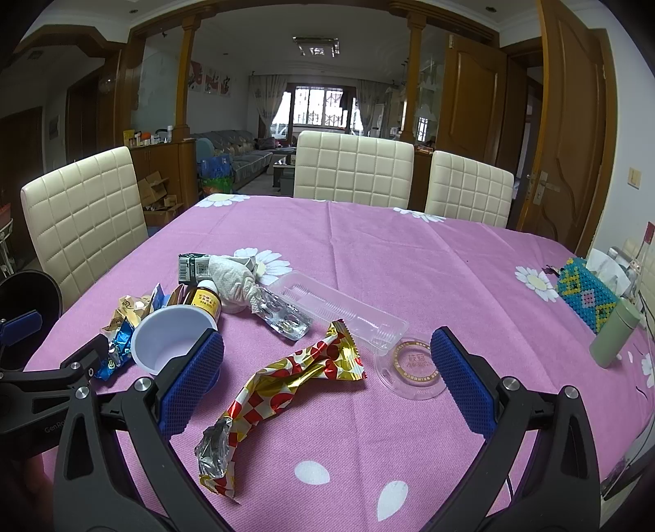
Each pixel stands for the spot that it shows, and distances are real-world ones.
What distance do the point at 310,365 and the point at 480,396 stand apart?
0.170 metres

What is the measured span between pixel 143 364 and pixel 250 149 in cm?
504.2

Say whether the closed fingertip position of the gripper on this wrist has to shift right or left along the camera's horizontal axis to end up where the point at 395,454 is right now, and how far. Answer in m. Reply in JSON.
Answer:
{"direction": "right", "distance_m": 0.057}

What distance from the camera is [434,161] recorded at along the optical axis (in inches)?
29.58

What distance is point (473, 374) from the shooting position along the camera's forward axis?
7.0cm

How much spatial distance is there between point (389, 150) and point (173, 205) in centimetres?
209.1

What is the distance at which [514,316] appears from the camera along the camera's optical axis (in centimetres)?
31.6

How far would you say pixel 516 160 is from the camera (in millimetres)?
1589

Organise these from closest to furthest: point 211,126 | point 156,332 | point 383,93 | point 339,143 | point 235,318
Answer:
point 156,332
point 235,318
point 339,143
point 211,126
point 383,93

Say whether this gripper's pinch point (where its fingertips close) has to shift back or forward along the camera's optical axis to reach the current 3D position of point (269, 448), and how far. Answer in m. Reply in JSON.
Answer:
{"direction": "forward", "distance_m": 0.034}

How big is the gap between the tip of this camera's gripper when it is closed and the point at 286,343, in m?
0.139

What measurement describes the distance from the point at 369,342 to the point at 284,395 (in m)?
0.111

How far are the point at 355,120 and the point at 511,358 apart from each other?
5571 millimetres

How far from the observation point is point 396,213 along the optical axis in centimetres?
66.2

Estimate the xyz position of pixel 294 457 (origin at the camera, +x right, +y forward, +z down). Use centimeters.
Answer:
(-2.6, 15.9, 15.7)

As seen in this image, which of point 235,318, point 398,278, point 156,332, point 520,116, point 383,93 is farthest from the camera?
point 383,93

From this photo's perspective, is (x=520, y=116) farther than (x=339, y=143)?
Yes

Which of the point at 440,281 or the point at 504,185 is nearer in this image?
the point at 440,281

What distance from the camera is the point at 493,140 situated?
1.537 meters

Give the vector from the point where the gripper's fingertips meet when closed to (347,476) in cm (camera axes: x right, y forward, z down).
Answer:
(1.5, 1.8, 13.3)

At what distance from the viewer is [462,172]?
0.755 metres

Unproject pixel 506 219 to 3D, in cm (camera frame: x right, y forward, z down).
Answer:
(71.9, 81.6, -17.5)

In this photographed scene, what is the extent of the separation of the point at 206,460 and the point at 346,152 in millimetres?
803

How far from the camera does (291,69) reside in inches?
158.95

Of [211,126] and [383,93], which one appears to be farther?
[383,93]

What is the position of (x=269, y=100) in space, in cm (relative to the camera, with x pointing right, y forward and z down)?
(-124.9, 460.8, -356.0)

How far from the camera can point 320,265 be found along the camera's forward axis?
39.0cm
